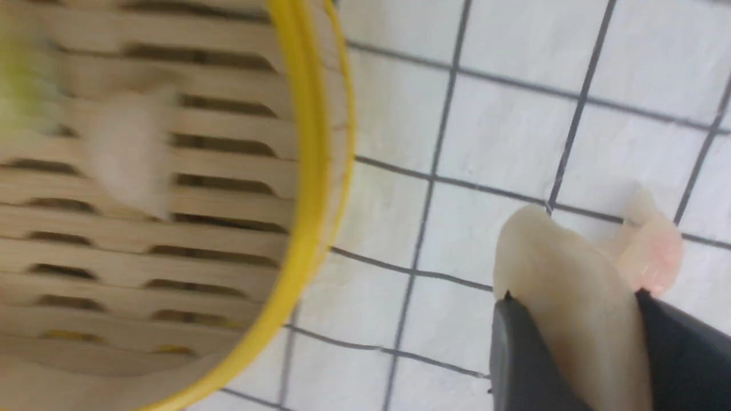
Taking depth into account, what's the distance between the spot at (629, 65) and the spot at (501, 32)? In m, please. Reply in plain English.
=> The distance of the spot at (629, 65) from the spot at (501, 32) is about 0.046 m.
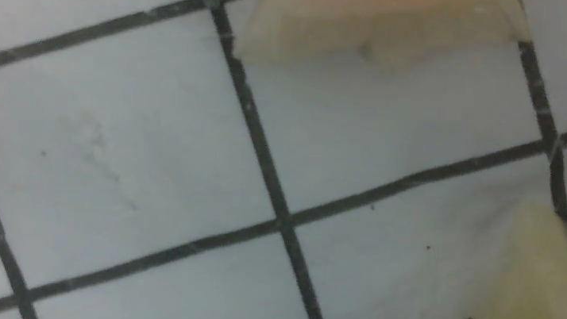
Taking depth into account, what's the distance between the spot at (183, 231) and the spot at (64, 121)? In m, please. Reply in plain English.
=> The distance of the spot at (183, 231) from the spot at (64, 121) is about 0.028 m.
